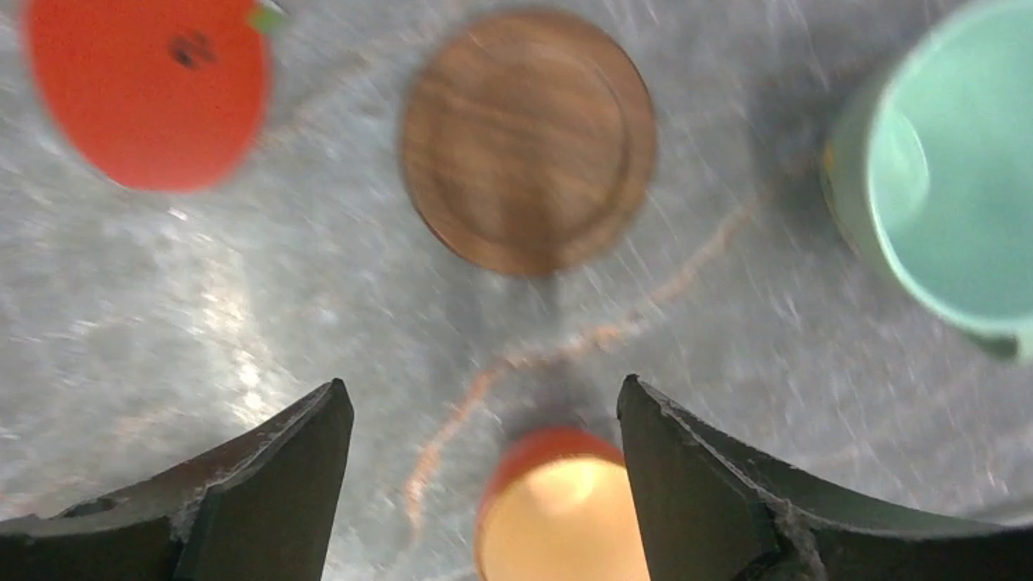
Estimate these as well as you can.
Should the green mug @ (972, 171) be slid right or left to be centred horizontally, assuming the camera doesn't move?
left
Does the brown coaster @ (528, 136) measure over 0.07 meters across?
Yes.
Taking the brown mug @ (566, 542) as reference, does the red coaster @ (146, 80) lie to the right or left of it in the picture?
left
The direction from the red coaster @ (146, 80) to the brown mug @ (566, 542) in the image: down or up?
down
Left or right: which way does the red coaster @ (146, 80) travel to reach the brown coaster @ (528, 136) in this shot?
right
